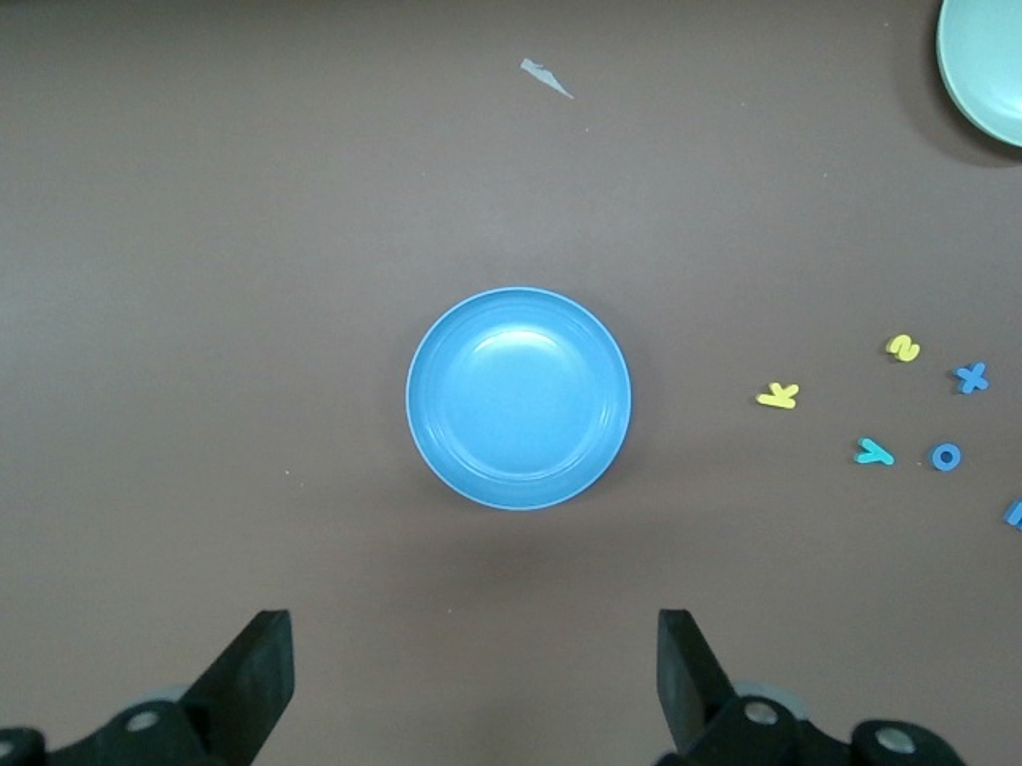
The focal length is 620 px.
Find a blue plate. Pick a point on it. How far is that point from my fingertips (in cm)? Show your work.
Where the fingertips would meet: at (477, 623), depth ≈ 16.4 cm
Blue plate: at (519, 390), depth ≈ 55.9 cm
Forward = object depth - fingertip depth = 55.9 - 16.4 = 39.5 cm
Right of the fingertips ≈ 1.4 cm
Down from the fingertips ≈ -6.2 cm
Distance = √(forward² + right² + down²) = √(39.5² + 1.4² + (-6.2)²) = 40.0 cm
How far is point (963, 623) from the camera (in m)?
0.572
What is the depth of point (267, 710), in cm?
13.5
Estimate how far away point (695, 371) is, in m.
0.561
